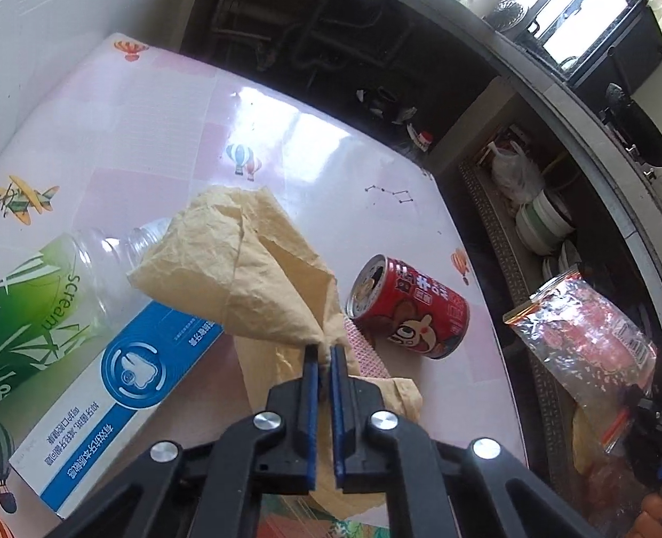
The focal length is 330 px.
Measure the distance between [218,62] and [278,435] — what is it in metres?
1.65

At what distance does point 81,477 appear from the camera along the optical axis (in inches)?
4.22

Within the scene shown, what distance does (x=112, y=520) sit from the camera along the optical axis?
0.04 m

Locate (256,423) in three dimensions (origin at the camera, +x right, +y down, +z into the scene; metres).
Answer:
(-0.018, 0.038, 0.074)

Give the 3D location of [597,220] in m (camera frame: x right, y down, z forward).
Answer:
(0.998, -0.188, 0.921)

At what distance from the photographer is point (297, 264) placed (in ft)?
0.47

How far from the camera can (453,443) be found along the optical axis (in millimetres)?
271

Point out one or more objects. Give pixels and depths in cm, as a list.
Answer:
- balloon-print table (158,122): 30.2 cm
- crumpled tan paper (244,266): 12.0 cm

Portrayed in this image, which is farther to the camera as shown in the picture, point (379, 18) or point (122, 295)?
point (379, 18)

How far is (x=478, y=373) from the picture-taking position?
33.5cm

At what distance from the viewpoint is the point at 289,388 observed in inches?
3.64

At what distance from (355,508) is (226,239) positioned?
160mm

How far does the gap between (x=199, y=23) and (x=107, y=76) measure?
36.33 inches

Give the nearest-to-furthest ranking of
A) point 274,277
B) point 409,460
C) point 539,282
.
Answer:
1. point 409,460
2. point 274,277
3. point 539,282

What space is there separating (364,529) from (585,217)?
1.30m

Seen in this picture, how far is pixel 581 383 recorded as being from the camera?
17.5cm

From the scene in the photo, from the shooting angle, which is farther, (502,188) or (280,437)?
(502,188)

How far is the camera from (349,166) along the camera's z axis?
1.369 ft
